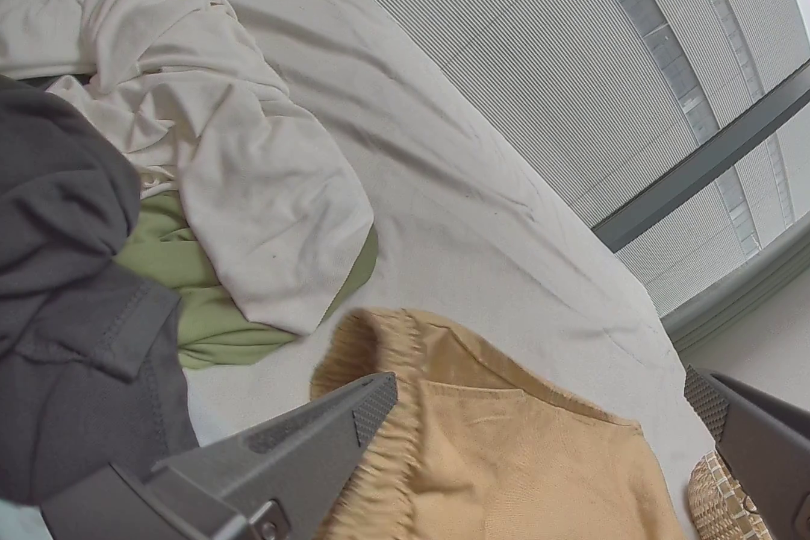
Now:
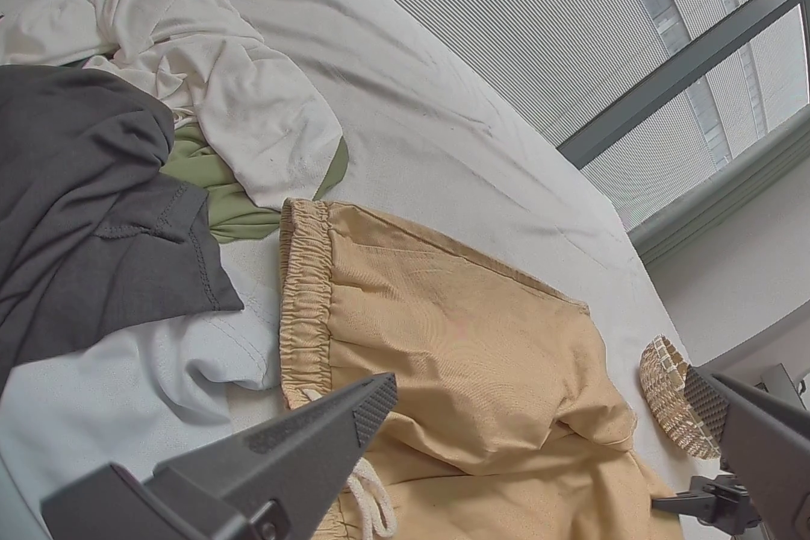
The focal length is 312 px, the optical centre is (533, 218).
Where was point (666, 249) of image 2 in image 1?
[696, 339]
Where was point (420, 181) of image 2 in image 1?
[461, 281]
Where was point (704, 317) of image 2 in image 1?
hidden
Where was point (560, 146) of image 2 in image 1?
[593, 229]
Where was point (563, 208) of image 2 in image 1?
[604, 303]
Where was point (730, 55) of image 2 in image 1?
[763, 140]
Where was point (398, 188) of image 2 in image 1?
[437, 292]
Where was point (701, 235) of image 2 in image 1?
[733, 323]
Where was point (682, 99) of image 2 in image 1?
[711, 185]
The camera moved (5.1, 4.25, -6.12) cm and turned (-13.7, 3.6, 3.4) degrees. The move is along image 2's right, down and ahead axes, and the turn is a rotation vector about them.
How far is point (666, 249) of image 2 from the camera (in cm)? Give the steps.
Same point in image 1: (696, 339)
Lens distortion: too large to triangulate
Depth by eye ≈ 193.4 cm
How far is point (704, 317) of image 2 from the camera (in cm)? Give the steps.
Same point in image 1: hidden, so can't triangulate
Depth by eye ≈ 177.2 cm
